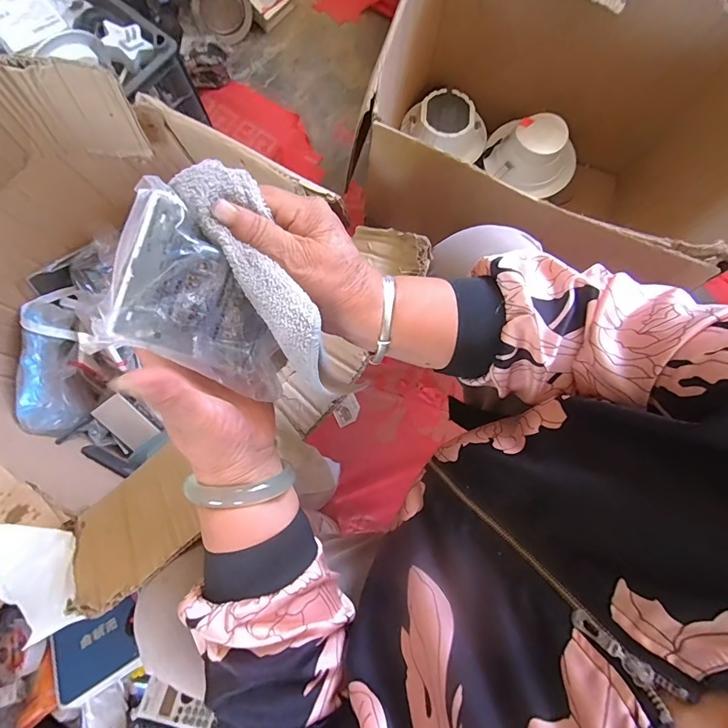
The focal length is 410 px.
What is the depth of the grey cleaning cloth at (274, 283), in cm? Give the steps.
Opposite edges: (199, 162), (348, 392)
Physical span ≈ 16.2 cm
Apparent span = √((348 - 199)² + (392 - 162)²) = 274 px
Distance from the camera = focal length × physical span / apparent span = 410 × 16.2 / 274 = 24.2 cm
